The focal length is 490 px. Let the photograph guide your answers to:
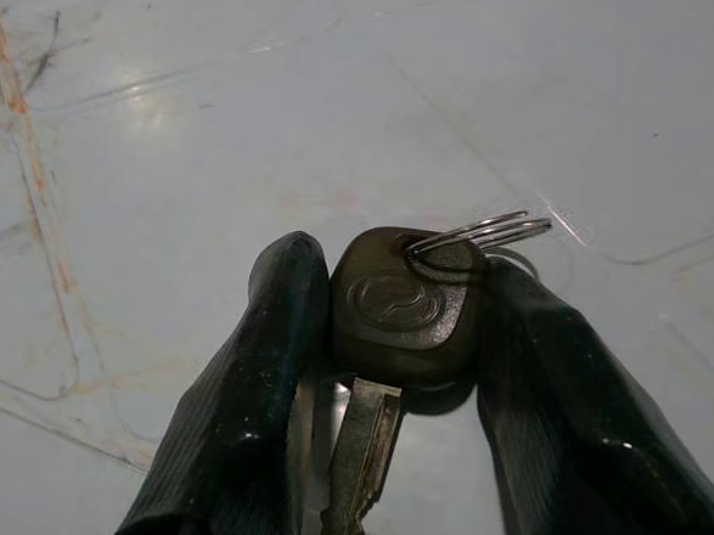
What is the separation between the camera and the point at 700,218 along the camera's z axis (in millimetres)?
113

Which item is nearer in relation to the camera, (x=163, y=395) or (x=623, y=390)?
(x=623, y=390)

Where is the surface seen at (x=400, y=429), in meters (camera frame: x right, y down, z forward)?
(0.008, 0.031, 0.095)

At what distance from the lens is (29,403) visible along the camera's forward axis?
0.099 meters

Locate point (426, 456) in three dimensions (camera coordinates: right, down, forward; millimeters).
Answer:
(13, 34, 89)

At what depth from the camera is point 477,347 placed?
0.311 feet

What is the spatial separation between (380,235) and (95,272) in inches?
2.62

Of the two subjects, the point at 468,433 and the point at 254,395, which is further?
the point at 468,433

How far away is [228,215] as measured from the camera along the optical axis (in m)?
0.120

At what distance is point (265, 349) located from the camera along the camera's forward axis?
7.1 centimetres

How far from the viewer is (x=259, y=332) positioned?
0.076 meters

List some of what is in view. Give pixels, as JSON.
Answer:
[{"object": "silver ring", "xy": [482, 232]}]

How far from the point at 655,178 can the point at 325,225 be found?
0.268 ft

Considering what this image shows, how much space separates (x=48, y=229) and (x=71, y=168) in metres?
0.020

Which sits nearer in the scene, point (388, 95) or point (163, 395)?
point (163, 395)

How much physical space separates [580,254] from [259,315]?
7.2 centimetres

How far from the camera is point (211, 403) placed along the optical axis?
6.2cm

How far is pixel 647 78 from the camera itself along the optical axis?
0.450ft
